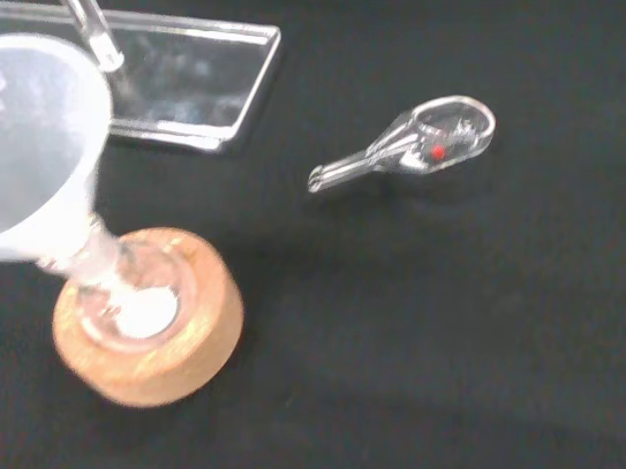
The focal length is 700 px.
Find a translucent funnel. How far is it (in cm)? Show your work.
Pixel: (54, 91)
Opposite edges: (55, 38), (55, 257)
Apparent size = 257 - 38 = 219 px
Physical size ≈ 7.4 cm
Distance from the camera = focal length × physical size / apparent size = 700 × 7.4 / 219 = 23.7 cm
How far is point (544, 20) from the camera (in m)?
0.448
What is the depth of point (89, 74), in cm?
22.7
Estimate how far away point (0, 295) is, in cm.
36.2
